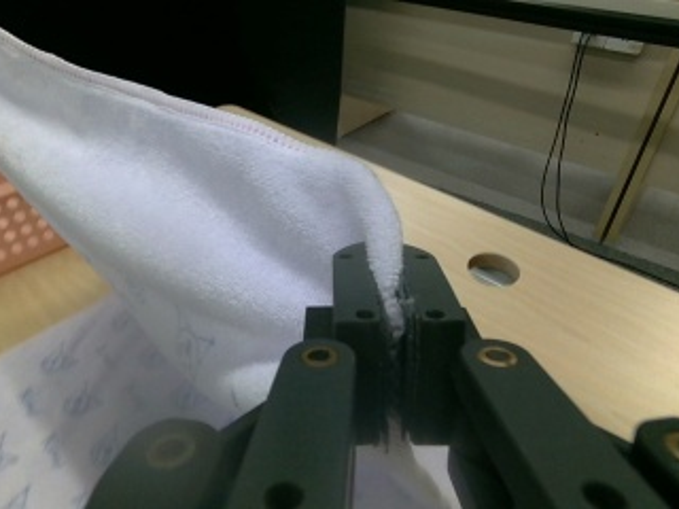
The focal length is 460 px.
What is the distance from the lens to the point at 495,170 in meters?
1.806

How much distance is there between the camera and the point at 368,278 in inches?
3.67

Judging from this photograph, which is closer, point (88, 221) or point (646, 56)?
point (88, 221)

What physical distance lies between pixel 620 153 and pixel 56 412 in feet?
4.873

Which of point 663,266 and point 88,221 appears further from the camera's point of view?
point 663,266

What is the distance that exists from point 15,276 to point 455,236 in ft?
1.471

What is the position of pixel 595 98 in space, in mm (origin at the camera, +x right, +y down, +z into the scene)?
(724, -442, 1298)

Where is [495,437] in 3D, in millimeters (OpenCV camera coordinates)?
(20, 23, 58)

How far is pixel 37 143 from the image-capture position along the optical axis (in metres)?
0.210

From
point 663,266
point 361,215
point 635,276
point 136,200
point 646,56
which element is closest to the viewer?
point 361,215

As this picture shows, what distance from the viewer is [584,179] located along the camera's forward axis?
1.671 m

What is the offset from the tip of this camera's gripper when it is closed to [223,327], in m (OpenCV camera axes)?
(-0.048, 0.019, 0.046)

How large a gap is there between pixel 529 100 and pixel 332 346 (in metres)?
1.542

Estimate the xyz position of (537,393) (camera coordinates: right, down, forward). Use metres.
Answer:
(0.027, 0.019, 0.062)

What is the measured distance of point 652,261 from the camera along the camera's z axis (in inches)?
55.69

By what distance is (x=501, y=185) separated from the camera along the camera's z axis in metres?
1.728

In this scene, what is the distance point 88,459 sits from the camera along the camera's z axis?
12.14 inches

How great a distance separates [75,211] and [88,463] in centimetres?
20.7

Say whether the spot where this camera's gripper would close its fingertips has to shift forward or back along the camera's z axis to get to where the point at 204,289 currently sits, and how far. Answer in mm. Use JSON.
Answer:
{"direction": "forward", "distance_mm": 48}

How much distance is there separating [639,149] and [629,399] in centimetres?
121.2

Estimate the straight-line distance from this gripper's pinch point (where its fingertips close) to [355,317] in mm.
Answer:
34

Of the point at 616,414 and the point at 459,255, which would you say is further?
the point at 459,255

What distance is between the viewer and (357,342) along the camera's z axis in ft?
0.257

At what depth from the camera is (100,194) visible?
0.610 ft

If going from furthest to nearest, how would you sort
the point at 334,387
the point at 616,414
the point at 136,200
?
the point at 616,414
the point at 136,200
the point at 334,387

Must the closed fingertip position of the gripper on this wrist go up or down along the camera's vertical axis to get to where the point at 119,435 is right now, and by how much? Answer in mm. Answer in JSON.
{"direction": "down", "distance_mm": 121}

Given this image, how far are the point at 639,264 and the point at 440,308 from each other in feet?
5.275
